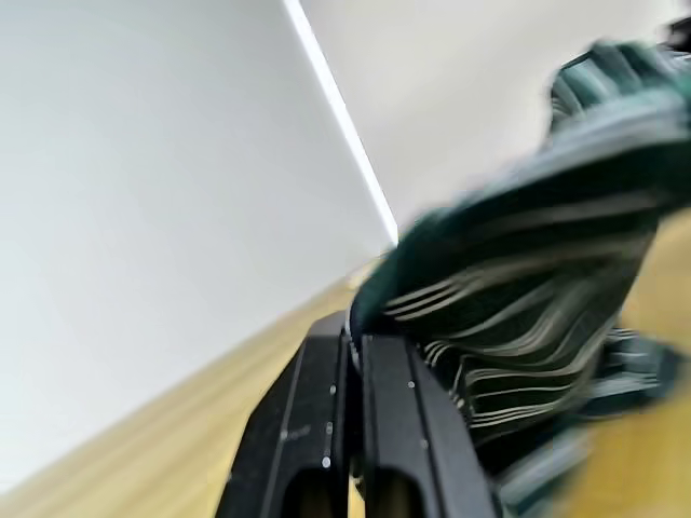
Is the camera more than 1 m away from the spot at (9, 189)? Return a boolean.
false

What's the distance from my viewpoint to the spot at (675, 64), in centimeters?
9.8 cm, roughly.

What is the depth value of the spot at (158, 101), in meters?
The depth is 0.649 m.

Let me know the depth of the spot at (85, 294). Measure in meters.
About 0.563 m from the camera.

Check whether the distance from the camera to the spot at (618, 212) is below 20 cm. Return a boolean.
true

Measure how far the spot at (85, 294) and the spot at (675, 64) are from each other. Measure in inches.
It's about 28.8 in.

